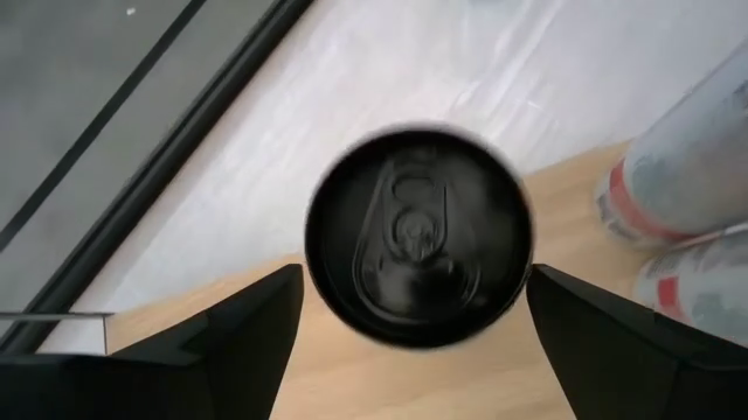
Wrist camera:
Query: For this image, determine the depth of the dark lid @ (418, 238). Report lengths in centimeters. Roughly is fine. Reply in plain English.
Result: From where the picture was taken, the dark lid @ (418, 238) is about 9 centimeters away.
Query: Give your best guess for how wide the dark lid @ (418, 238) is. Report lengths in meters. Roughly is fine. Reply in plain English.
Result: The real width of the dark lid @ (418, 238) is roughly 0.05 meters.
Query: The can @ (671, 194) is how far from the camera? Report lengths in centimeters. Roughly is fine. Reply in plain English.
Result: From the lens, the can @ (671, 194) is about 16 centimeters away.
